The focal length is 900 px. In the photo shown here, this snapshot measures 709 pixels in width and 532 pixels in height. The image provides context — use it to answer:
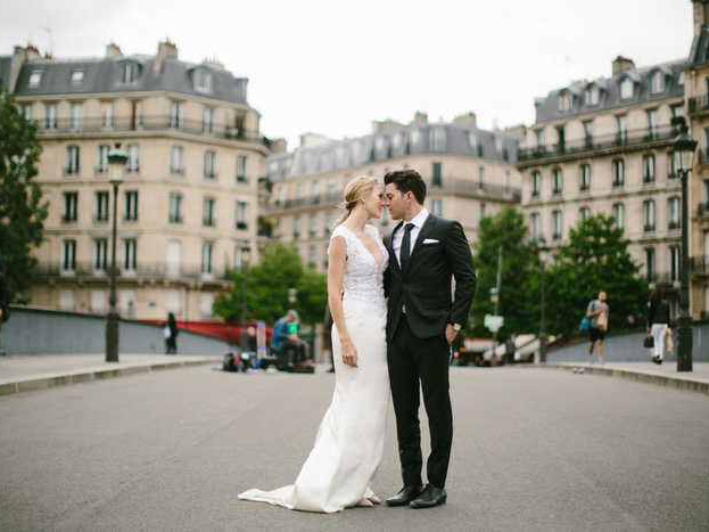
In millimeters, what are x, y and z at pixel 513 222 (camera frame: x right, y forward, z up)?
(11755, 65969, 3191)

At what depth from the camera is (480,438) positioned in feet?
28.3

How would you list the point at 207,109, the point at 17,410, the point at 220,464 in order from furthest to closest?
the point at 207,109 → the point at 17,410 → the point at 220,464

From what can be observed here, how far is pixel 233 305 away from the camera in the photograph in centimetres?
5986

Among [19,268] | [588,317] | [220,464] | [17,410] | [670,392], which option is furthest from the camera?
[19,268]

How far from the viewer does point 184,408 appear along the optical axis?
11.5 metres

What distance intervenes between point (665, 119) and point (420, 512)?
191ft

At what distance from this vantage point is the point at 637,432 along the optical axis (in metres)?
9.02

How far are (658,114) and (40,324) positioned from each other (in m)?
47.2

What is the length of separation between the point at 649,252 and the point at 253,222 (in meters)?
27.5

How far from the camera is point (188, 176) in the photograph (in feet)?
203

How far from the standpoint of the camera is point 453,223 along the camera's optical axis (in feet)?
18.6

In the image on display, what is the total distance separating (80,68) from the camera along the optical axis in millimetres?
63391

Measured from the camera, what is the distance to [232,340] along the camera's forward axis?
202 ft

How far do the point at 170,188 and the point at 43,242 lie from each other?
884 cm

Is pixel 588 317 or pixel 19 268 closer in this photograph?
pixel 588 317

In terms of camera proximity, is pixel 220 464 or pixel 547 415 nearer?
pixel 220 464

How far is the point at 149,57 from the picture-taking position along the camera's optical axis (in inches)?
2501

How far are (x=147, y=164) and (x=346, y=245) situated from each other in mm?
57024

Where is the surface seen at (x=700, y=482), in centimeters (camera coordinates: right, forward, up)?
(240, 618, -150)

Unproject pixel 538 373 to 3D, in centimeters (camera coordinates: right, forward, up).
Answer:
(486, 2355, -282)

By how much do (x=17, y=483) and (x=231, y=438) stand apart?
2.83 m

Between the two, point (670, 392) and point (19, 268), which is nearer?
point (670, 392)
